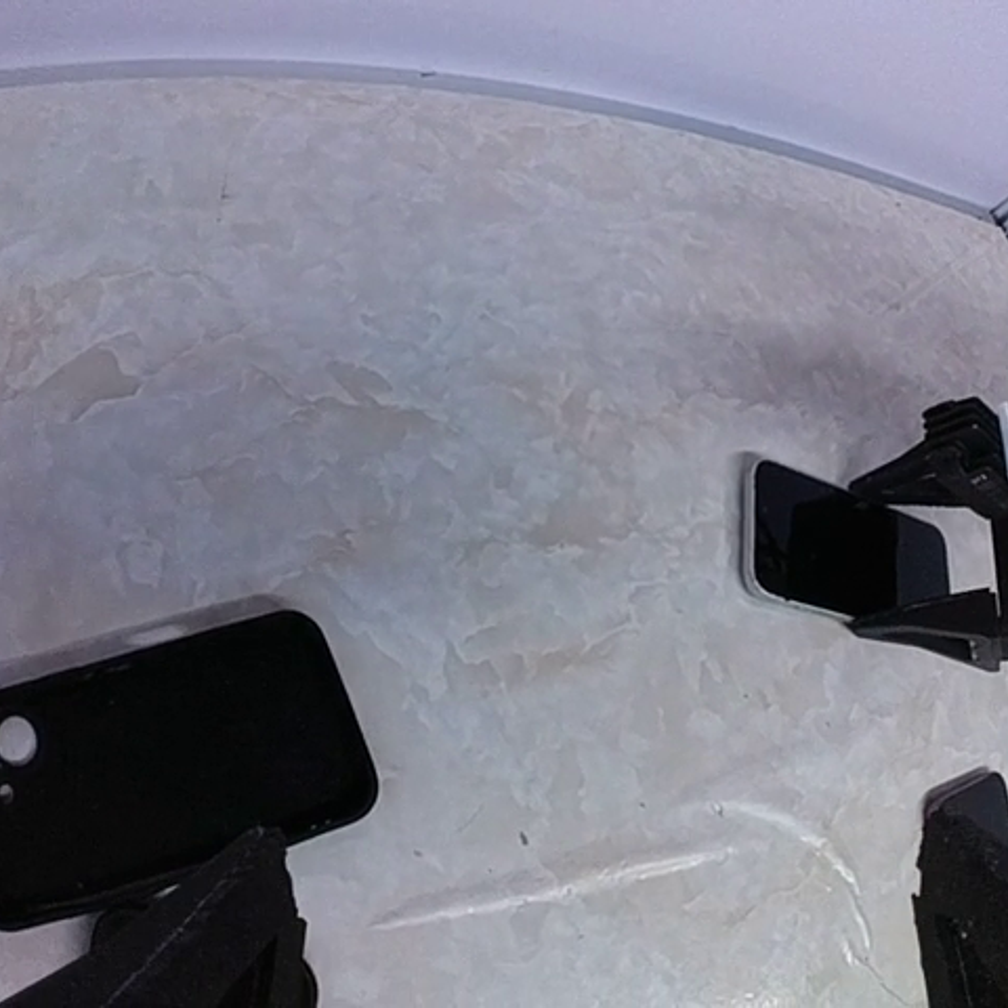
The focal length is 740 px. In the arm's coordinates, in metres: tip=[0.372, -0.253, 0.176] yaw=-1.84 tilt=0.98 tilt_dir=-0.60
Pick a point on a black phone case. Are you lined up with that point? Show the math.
Black phone case: pixel (181, 744)
Where the gripper would land, going straight down: (392, 845)
Offset right in the image: about -0.075 m
Offset up in the image: about 0.026 m
Image right, in the arm's axes = (cos(yaw), sin(yaw)) = (cos(-1.84), sin(-1.84)) = (-0.266, -0.964)
Image up, in the arm's axes = (-sin(yaw), cos(yaw)) = (0.964, -0.266)
Move = offset right * image right + offset up * image up = -0.075 * (-0.266, -0.964) + 0.026 * (0.964, -0.266) = (0.045, 0.065) m
Goal = tip + move = (0.372, -0.253) + (0.045, 0.065) = (0.417, -0.188) m
Length of the move = sqrt(0.045^2 + 0.065^2) = 0.079 m
Lined up (within 0.02 m)? 0.079 >= 0.02, so no
